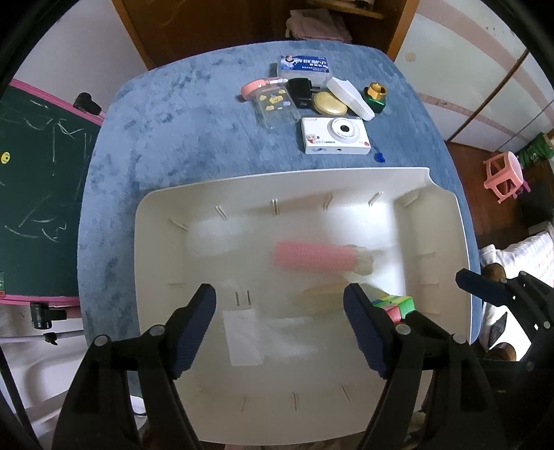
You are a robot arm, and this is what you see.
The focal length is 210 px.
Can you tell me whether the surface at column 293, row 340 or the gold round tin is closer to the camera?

the surface at column 293, row 340

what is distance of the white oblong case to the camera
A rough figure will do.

0.25 metres

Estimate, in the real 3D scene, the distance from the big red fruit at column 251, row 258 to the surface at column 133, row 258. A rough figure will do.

not found

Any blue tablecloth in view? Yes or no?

yes

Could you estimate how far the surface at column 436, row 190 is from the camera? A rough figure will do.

0.18 metres

